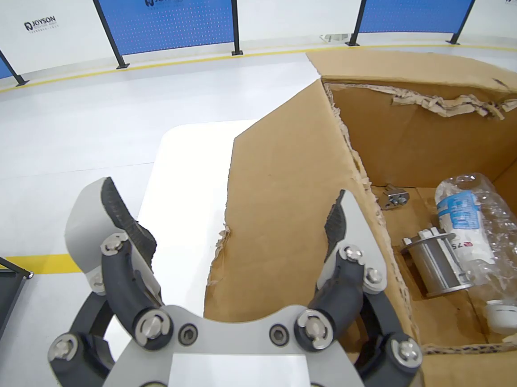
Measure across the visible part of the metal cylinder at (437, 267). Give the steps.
Real size ≈ 6.6 cm
Opposite edges: (424, 229), (446, 293)
Size in pixels = √((446 - 424)² + (293 - 229)²) = 68 px
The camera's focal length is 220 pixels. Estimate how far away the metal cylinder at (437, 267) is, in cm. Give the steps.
Distance from the camera = focal length × real size / size in pixels = 220 × 6.6 / 68 = 21.4 cm
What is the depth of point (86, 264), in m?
0.080
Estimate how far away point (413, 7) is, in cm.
234.4
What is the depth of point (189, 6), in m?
2.258
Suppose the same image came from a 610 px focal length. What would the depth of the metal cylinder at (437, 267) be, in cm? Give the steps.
Distance from the camera = focal length × real size / size in pixels = 610 × 6.6 / 68 = 59.2 cm
